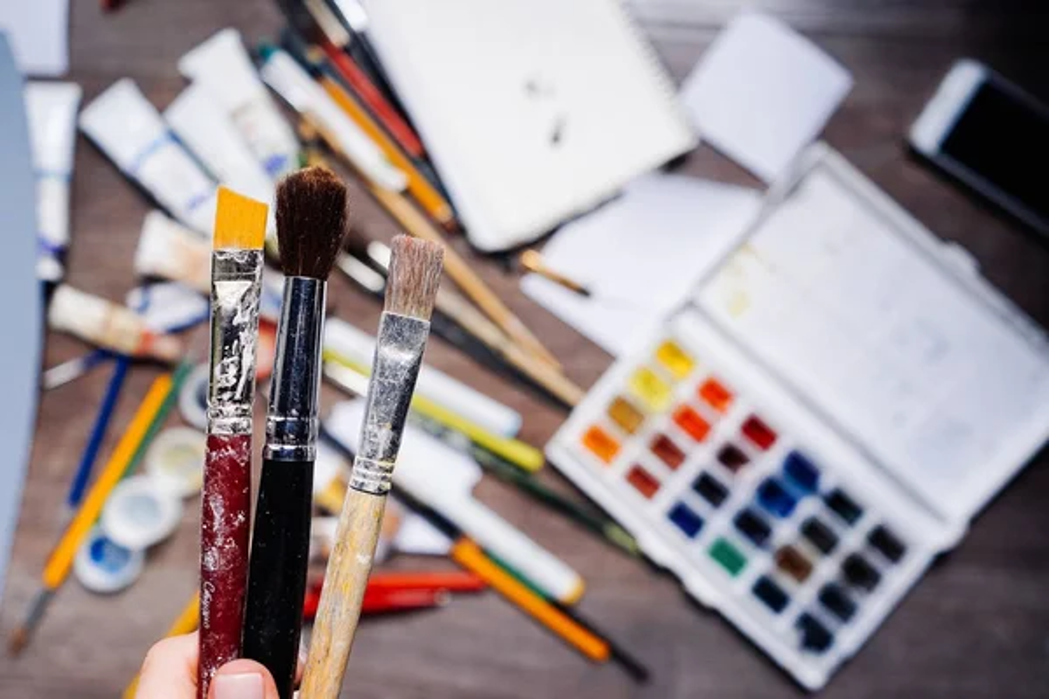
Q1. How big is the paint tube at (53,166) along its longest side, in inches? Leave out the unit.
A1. 3.7

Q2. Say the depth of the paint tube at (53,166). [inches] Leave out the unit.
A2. 27.5

